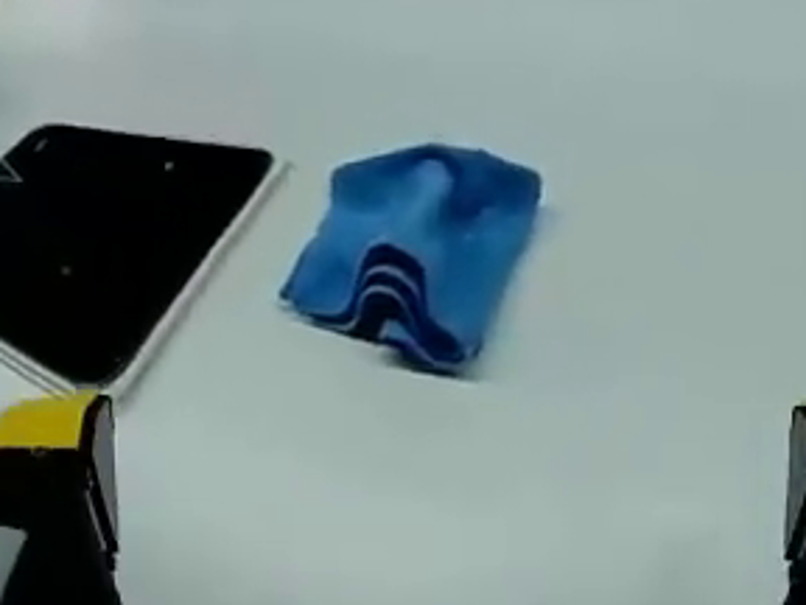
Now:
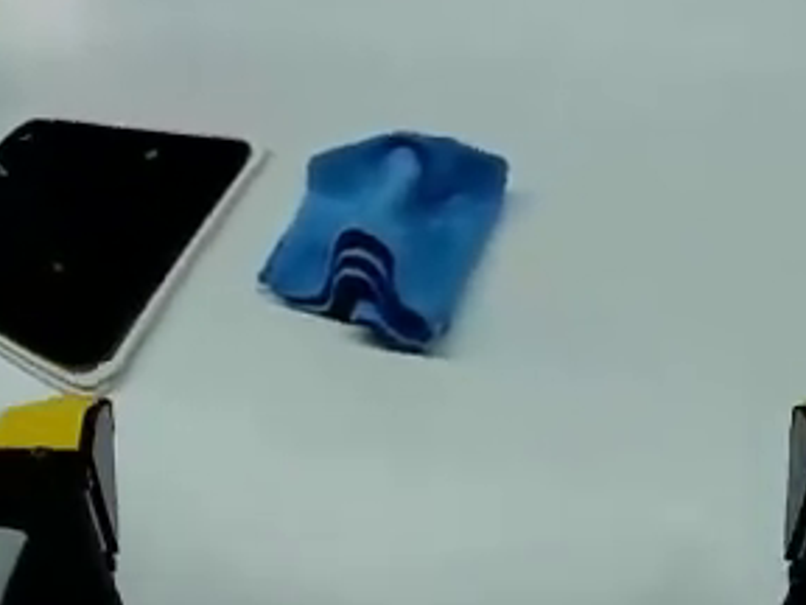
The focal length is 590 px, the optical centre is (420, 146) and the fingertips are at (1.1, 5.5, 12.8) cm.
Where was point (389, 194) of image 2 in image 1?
[420, 208]
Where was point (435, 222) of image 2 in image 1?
[467, 237]
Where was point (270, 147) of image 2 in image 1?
[290, 158]
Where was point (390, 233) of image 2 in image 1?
[422, 249]
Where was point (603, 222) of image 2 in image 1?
[635, 238]
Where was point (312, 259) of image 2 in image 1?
[336, 274]
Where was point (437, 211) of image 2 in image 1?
[469, 225]
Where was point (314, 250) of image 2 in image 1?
[339, 266]
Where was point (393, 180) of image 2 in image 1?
[424, 194]
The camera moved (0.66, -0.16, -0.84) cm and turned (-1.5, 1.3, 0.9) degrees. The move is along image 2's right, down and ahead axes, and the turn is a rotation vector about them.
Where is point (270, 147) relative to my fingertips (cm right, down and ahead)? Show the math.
Same point in image 1: (290, 158)
Lens distortion: small
Corrected for the turn = (290, 158) rotated by (1.5, -1.3, -0.9) degrees = (276, 145)
Shift in x = 276 − 270 = 6 px, too small to triangulate
Depth ≈ 31.8 cm
Right of the camera ≈ -8.3 cm
Down from the camera ≈ 0.0 cm
From the fingertips = (right, down, depth) − fingertips = (-8.3, 0.0, 31.8) − (1.1, 5.5, 12.8) = (-9.4, -5.5, 19.0) cm
Between the fingers? no
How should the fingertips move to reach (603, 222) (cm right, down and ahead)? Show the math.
Same point in image 1: (635, 238)
Lens distortion: too large to triangulate
Depth ≈ 24.9 cm
Right of the camera ≈ 8.0 cm
Down from the camera ≈ 3.3 cm
From the fingertips = (right, down, depth) − fingertips = (8.0, 3.3, 24.9) − (1.1, 5.5, 12.8) = (6.9, -2.2, 12.1) cm
Between the fingers? no
